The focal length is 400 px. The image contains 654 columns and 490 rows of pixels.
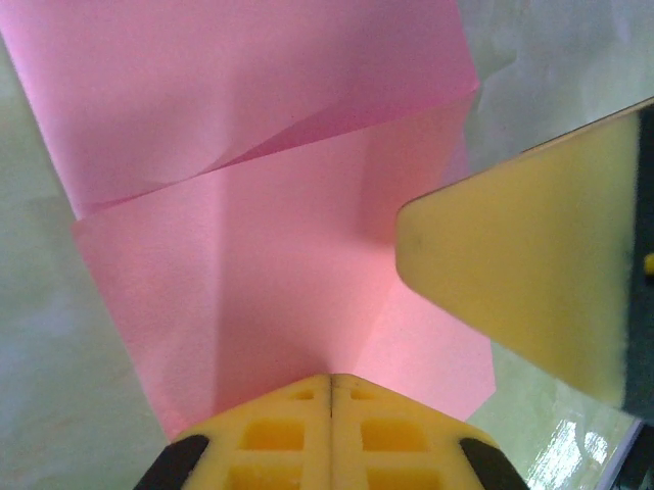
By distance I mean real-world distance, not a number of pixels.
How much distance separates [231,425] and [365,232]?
0.051 m

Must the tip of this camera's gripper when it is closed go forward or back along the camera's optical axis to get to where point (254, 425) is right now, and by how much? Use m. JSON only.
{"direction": "back", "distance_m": 0.025}

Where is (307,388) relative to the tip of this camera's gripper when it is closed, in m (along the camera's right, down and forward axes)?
(-0.005, 0.000, -0.013)

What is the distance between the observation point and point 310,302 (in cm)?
9.0

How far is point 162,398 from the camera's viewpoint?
73 millimetres

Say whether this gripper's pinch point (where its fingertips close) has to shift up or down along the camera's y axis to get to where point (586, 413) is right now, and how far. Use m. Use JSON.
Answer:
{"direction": "down", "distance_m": 0.052}

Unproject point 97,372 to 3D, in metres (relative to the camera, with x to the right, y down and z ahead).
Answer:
(-0.038, 0.021, 0.066)

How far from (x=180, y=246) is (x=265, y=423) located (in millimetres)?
35

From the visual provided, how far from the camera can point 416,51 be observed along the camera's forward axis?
0.101 m

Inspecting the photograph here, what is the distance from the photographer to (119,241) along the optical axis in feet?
0.217

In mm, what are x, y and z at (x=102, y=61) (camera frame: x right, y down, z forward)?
(-35, -29, 62)

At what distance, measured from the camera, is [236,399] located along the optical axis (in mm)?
82

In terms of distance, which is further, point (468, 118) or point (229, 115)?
point (468, 118)

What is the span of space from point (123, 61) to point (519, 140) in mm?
118

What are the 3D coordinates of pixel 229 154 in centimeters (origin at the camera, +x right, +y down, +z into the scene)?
(-1.8, -1.7, 7.6)

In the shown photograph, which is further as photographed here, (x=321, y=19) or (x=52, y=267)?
(x=321, y=19)

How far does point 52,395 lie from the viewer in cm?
6.3

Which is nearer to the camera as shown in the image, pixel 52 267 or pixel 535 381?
pixel 52 267

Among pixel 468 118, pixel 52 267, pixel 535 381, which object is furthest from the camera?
pixel 535 381

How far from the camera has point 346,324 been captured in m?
0.097

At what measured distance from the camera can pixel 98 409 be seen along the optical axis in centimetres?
6.7

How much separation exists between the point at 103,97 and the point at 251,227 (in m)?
0.033

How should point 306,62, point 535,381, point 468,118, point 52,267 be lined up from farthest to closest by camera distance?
point 535,381, point 468,118, point 306,62, point 52,267

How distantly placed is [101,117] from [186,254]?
26 mm

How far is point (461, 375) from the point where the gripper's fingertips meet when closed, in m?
0.054

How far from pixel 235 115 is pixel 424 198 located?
0.126 ft

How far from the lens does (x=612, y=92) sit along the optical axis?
170 millimetres
